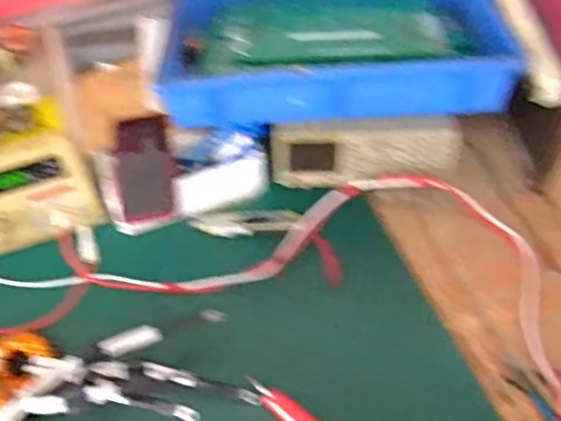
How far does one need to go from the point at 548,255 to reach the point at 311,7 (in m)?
0.471

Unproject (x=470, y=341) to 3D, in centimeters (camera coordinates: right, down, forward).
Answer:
(21.5, 14.9, 67.8)

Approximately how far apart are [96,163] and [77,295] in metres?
0.179

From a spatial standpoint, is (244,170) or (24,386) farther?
(244,170)

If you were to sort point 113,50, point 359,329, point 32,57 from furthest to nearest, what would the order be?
point 113,50, point 32,57, point 359,329

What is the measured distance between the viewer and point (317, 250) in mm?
734

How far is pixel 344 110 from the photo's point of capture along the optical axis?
714mm

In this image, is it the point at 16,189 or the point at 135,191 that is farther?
the point at 135,191

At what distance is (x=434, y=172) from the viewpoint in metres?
0.736

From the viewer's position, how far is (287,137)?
73.2cm

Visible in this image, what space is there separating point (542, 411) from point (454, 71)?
38.2 cm

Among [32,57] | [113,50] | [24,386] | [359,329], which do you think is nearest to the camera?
[24,386]

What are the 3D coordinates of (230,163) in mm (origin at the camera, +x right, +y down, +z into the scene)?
(-68, -64, 771)

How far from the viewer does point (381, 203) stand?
71.6 centimetres

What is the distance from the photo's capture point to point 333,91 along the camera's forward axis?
709 millimetres

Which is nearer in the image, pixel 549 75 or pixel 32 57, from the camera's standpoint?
pixel 549 75

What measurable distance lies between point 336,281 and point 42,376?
35.8 centimetres

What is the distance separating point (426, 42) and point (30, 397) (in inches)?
23.94

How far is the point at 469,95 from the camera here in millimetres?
691

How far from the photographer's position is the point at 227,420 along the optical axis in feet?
2.054

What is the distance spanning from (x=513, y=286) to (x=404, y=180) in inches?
6.80

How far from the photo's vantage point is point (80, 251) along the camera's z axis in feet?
2.402

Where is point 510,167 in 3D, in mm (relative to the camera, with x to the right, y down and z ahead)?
(312, -60, 814)
